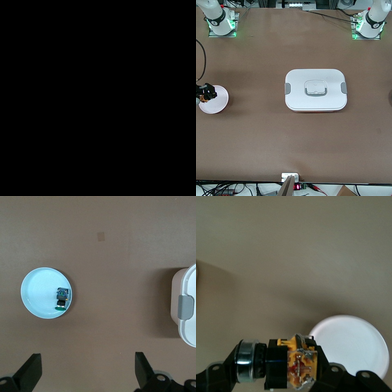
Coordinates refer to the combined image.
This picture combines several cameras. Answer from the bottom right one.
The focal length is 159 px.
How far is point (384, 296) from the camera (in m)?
0.35
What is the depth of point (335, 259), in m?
0.37
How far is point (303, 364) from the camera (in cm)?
12.0
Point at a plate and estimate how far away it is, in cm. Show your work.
Pixel: (350, 345)
Edge pixels: (317, 324), (389, 364)
Span in pixels = sqrt((389 - 317)^2 + (364 - 324)^2) = 82 px
Actual span: about 17.8 cm
Distance from the camera = focal length * actual span / span in pixels = 159 * 17.8 / 82 = 34.5 cm
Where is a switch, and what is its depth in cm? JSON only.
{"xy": [285, 365], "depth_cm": 11.7}
